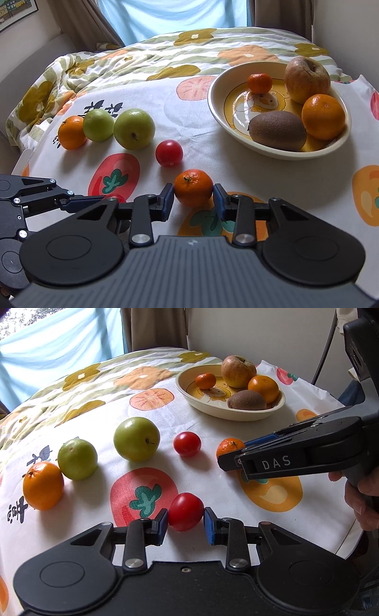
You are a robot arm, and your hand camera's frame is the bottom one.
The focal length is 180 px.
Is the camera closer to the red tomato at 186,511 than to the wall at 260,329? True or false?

True.

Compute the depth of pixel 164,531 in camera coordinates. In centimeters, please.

Approximately 12.4 cm.

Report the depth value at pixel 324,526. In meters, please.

Approximately 0.155 m.

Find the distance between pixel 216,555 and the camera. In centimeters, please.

Approximately 14.6 cm.

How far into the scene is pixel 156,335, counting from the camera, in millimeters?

Approximately 1112 mm.

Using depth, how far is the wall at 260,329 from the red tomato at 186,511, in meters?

Approximately 1.045 m.

